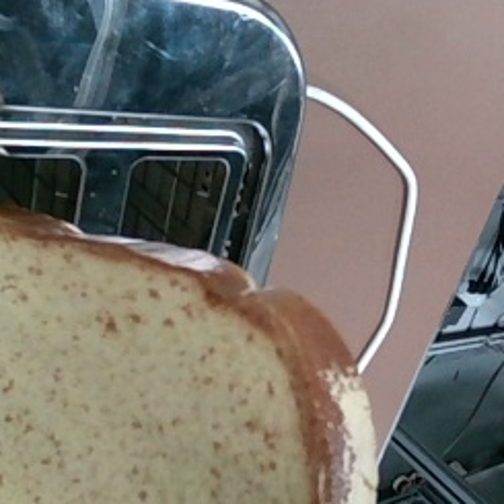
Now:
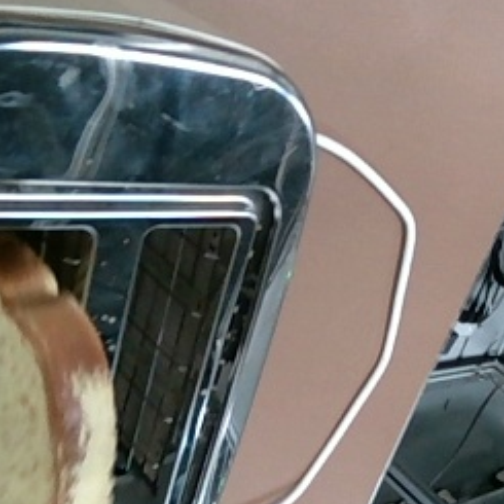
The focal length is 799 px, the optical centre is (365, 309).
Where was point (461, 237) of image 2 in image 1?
[464, 196]
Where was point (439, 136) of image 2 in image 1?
[439, 92]
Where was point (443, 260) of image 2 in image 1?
[445, 219]
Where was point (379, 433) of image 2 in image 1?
[384, 394]
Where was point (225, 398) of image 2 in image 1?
hidden
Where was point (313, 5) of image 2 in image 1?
out of view
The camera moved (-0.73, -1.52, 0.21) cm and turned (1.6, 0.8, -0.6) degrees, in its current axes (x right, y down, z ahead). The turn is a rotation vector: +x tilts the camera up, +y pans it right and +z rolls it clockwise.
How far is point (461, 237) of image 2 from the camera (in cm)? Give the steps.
Match in image 1: (464, 196)
Lens distortion: small
Corrected for the turn = (464, 196) rotated by (-1.6, -0.8, 0.6) degrees = (453, 220)
Parallax in y = 220 − 237 = -17 px
Pixels from centre = 220 − 309 = -89 px
Depth = (focal length × move down − pixels from centre × move ahead) / parallax = (799 × (-1.52) − (-89) × 0.21) / (-17) = (-1214.48 − (-18.69)) / (-17) = -1195.79 / (-17) = 70.3 cm
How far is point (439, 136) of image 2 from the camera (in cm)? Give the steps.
Match in image 1: (439, 92)
Lens distortion: small
Corrected for the turn = (439, 92) rotated by (-1.6, -0.8, 0.6) degrees = (429, 117)
Parallax in y = 117 − 136 = -19 px
Pixels from centre = 117 − 309 = -192 px
Depth = (focal length × move down − pixels from centre × move ahead) / parallax = (799 × (-1.52) − (-192) × 0.21) / (-19) = (-1214.48 − (-40.32)) / (-19) = -1174.16 / (-19) = 61.8 cm
